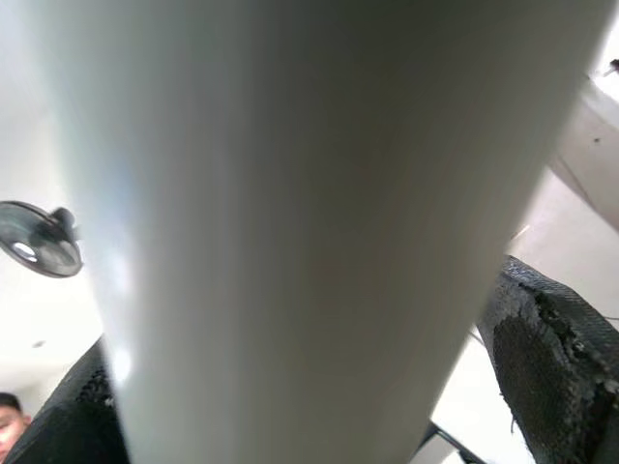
- Less than 4.5 cm from the camera: is that where pixel (564, 337) is?
[a] Yes [b] No
- b
- Less than 4 cm from the camera: is that where pixel (512, 315) is?
[a] No [b] Yes
- a
- Less than 10 cm from the camera: is that where pixel (546, 435) is?
[a] No [b] Yes
- b
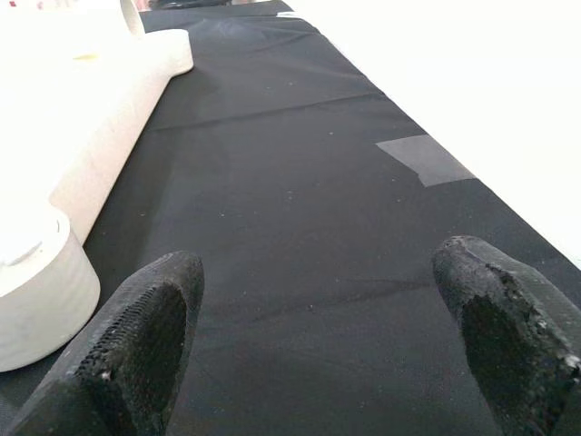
- Less than 50 cm from the camera: is that where pixel (576, 195) is?
[a] No [b] Yes
- b
- Less than 20 cm from the camera: is that where pixel (253, 206) is?
[a] No [b] Yes
- a
- Less than 10 cm from the camera: is that where pixel (371, 342) is?
[a] Yes [b] No
- b
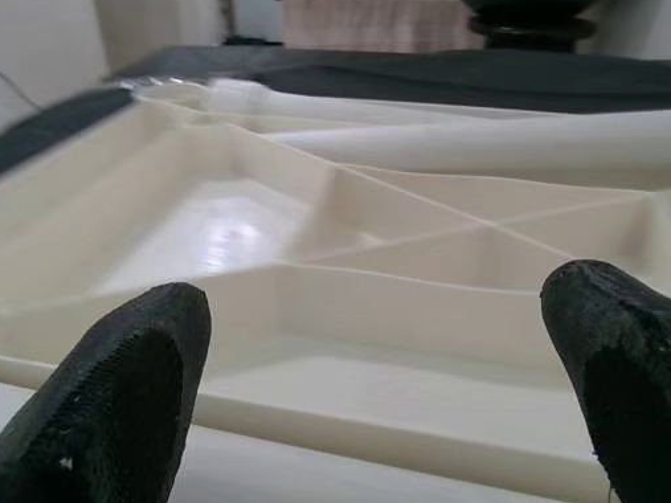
- Less than 10 cm from the camera: is that where pixel (301, 182) is?
[a] No [b] Yes
- a
- Less than 3.7 cm from the camera: is that where pixel (580, 381) is?
[a] Yes [b] No
- b
- Less than 30 cm from the camera: is that where pixel (393, 497) is?
[a] No [b] Yes
- b
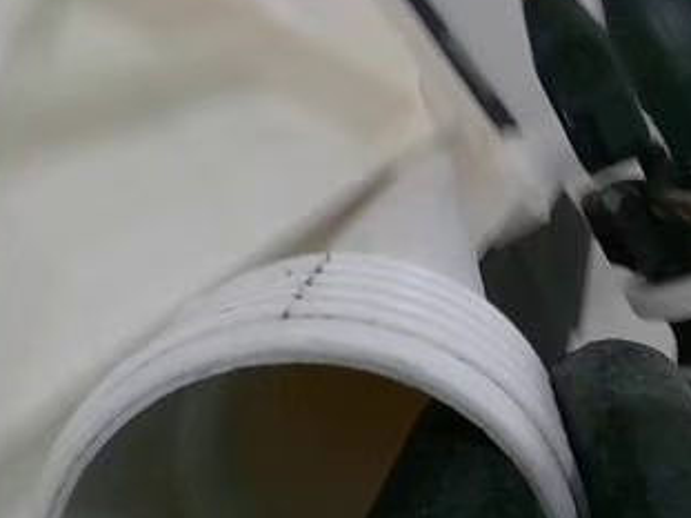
- Less than 50 cm from the camera: is that where pixel (598, 201) is?
[a] Yes [b] No
- a
- Less than 3.1 cm from the camera: is that where pixel (409, 456) is?
[a] Yes [b] No
- b
- Less than 5 cm from the camera: is that where pixel (481, 392) is?
[a] No [b] Yes
- a
